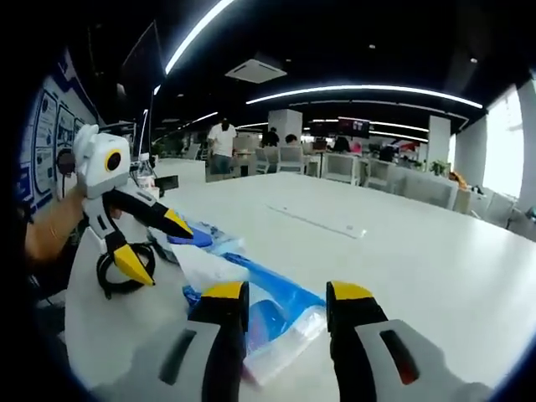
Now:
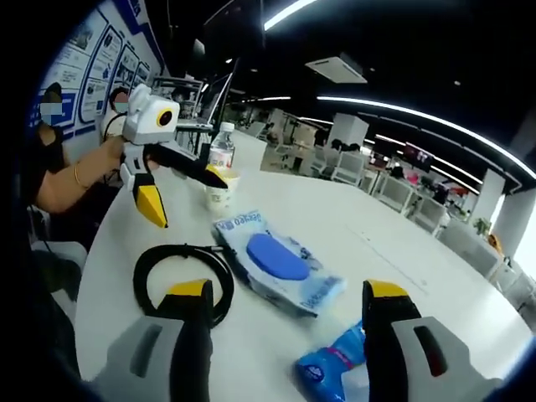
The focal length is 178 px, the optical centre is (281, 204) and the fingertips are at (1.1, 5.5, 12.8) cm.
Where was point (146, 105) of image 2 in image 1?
[92, 151]
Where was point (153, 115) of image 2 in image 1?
[100, 162]
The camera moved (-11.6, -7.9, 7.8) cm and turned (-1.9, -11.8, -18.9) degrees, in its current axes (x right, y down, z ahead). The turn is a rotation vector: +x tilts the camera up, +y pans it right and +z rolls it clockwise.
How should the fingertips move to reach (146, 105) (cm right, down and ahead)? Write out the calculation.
Same point in image 1: (92, 151)
Lens distortion: too large to triangulate
Depth ≈ 14.6 cm
Right of the camera ≈ -17.0 cm
Down from the camera ≈ -12.3 cm
Offset = (right, down, depth) − fingertips = (-17.0, -12.3, 14.6) − (1.1, 5.5, 12.8) = (-18.1, -17.8, 1.8) cm
If I closed now, would that point be between the fingertips? no
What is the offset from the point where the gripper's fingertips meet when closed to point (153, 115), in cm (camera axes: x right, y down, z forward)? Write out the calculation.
Same point in image 1: (100, 162)
Lens distortion: too large to triangulate
Depth ≈ 15.8 cm
Right of the camera ≈ -16.1 cm
Down from the camera ≈ -11.1 cm
Offset = (right, down, depth) − fingertips = (-16.1, -11.1, 15.8) − (1.1, 5.5, 12.8) = (-17.2, -16.6, 3.0) cm
If I closed now, would that point be between the fingertips? no
